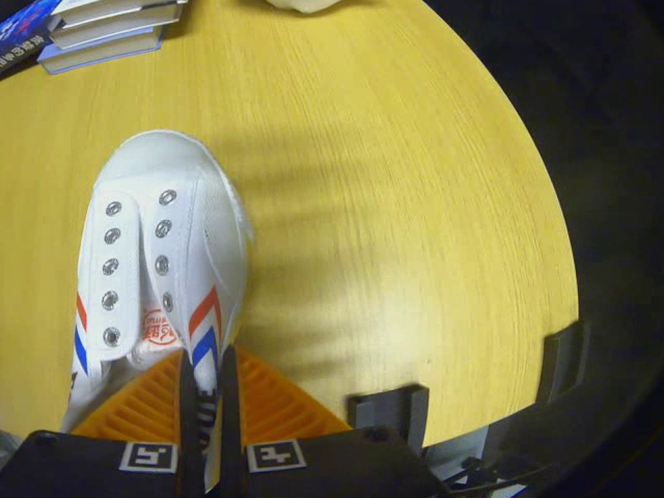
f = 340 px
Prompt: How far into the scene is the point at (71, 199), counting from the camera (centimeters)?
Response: 23.6 cm

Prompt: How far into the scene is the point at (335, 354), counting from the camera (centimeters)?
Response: 22.9 cm

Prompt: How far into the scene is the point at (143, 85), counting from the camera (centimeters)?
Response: 27.3 cm

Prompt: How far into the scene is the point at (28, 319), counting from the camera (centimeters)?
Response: 20.6 cm

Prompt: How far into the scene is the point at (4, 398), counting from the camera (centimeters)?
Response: 18.2 cm

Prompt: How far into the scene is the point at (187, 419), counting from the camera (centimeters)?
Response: 8.7 cm

